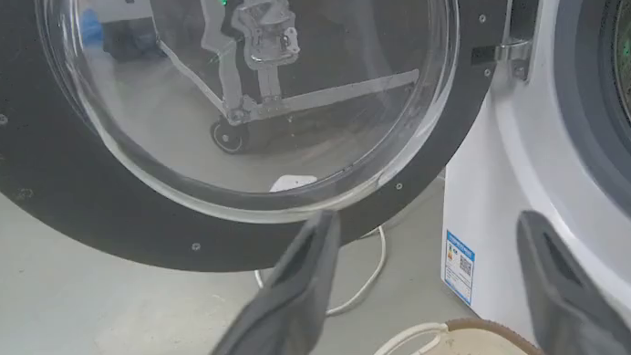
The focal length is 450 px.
- camera-to-spot at pixel (481, 61) distance: 44cm.
- the spot at pixel (448, 11) vs the spot at pixel (72, 262) nearer camera: The spot at pixel (448, 11).
- the spot at pixel (243, 20) distance from viewpoint: 37cm.
- direct distance the spot at pixel (481, 61)–the spot at pixel (553, 1): 9cm.
